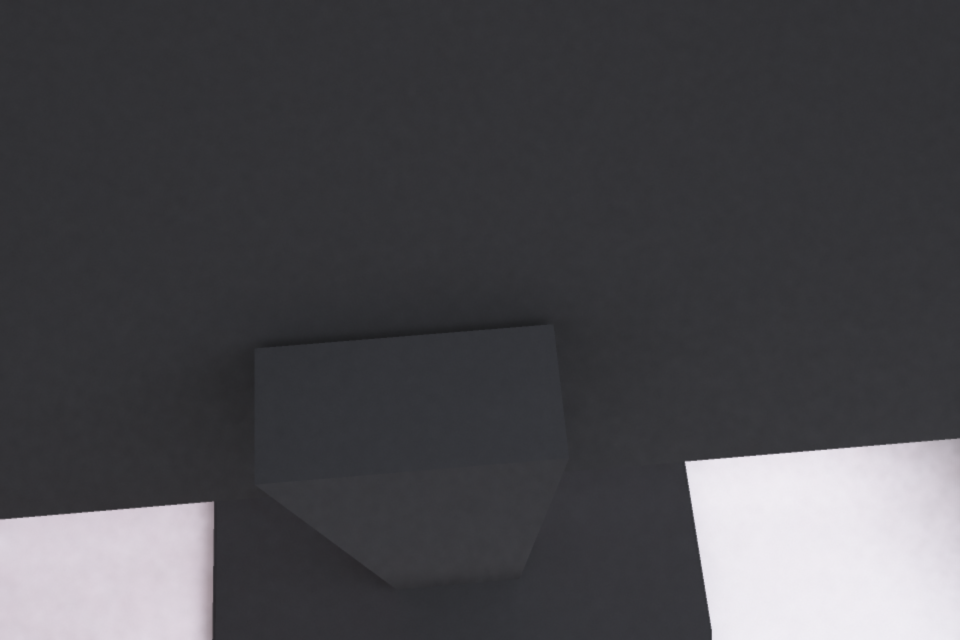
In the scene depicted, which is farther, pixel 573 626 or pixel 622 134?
pixel 573 626

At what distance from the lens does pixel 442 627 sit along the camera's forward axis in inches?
16.16

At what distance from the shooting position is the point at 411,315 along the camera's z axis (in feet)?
0.543

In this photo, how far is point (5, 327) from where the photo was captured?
155 mm

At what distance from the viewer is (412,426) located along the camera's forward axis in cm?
16.5

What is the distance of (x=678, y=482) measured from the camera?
1.415ft

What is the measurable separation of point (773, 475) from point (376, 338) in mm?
318

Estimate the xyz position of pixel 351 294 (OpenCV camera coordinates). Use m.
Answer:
(-0.021, -0.004, 0.154)

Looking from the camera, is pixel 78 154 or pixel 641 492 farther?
pixel 641 492

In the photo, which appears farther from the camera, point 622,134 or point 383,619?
point 383,619

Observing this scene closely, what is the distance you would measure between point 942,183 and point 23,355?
155 mm

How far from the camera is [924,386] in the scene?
0.249m

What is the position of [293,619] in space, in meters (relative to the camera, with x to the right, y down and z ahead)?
(-0.082, 0.132, 0.412)

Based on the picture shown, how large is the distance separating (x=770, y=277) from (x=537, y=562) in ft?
0.929

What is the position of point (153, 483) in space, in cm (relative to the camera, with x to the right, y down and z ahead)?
(-9.9, 5.0, 28.4)

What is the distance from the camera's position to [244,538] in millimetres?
424

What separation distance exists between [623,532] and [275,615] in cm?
16.0

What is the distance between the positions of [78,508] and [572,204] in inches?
9.75

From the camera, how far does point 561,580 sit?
41.7 centimetres

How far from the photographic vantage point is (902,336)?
0.667ft

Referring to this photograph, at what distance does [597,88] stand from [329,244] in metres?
0.050
